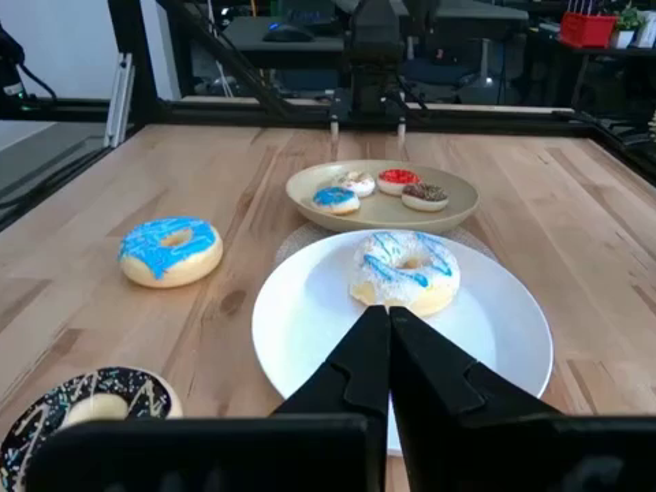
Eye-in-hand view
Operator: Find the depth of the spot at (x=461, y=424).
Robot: 5.6 cm
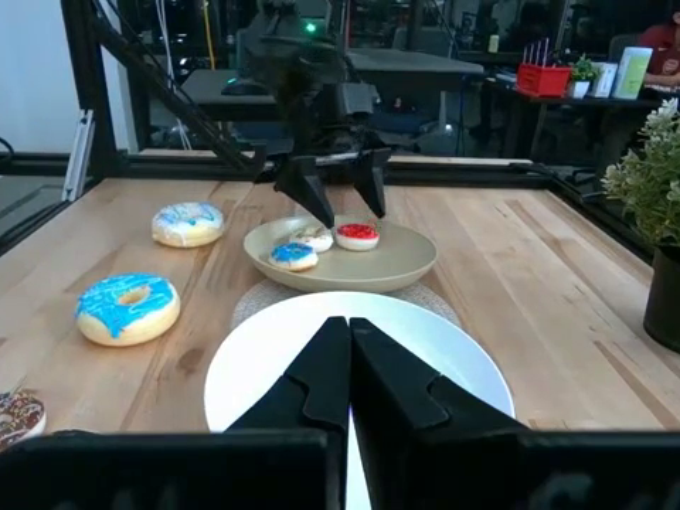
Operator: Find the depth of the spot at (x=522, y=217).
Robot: 66.3 cm
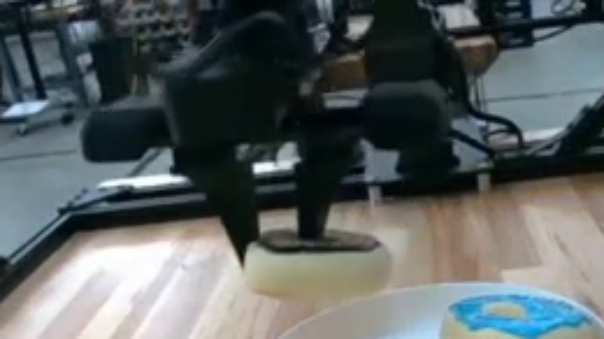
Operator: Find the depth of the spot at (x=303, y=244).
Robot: 39.9 cm
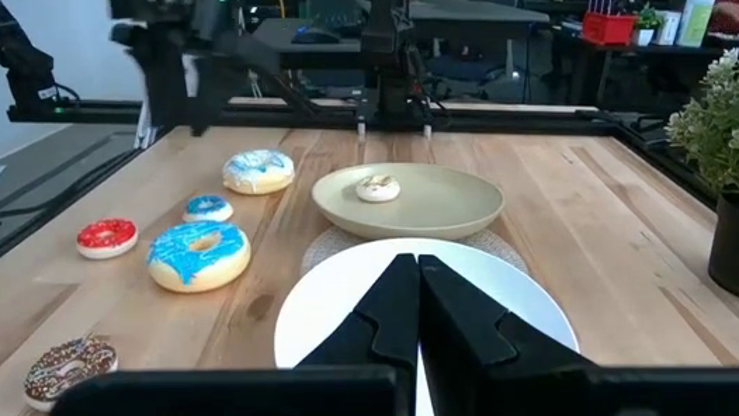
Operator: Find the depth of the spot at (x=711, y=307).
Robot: 36.4 cm
